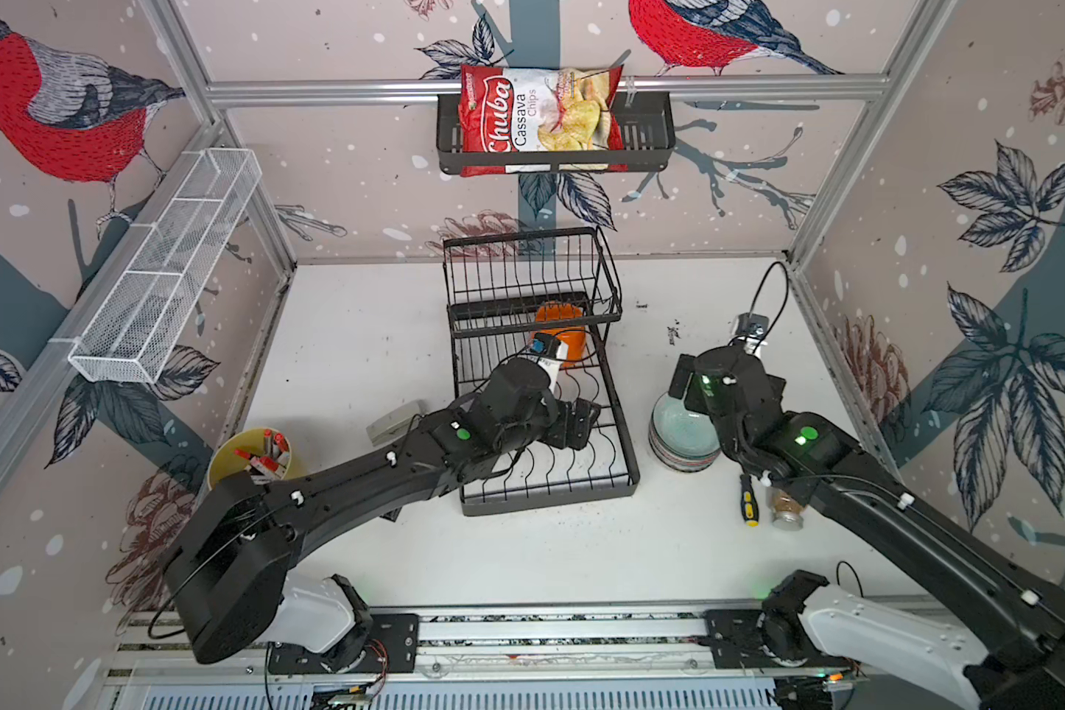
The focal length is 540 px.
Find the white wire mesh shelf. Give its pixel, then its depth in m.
(205, 192), 0.910 m
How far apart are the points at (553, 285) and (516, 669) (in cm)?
57.0
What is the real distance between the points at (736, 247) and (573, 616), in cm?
87.5
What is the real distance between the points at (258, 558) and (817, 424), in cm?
53.3
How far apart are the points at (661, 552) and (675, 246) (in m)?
0.694
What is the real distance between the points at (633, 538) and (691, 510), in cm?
10.9
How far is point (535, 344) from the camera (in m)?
0.704
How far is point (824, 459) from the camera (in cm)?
51.9
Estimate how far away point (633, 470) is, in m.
0.858
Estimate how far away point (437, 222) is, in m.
1.208
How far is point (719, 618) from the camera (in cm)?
76.2
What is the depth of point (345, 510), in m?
0.475
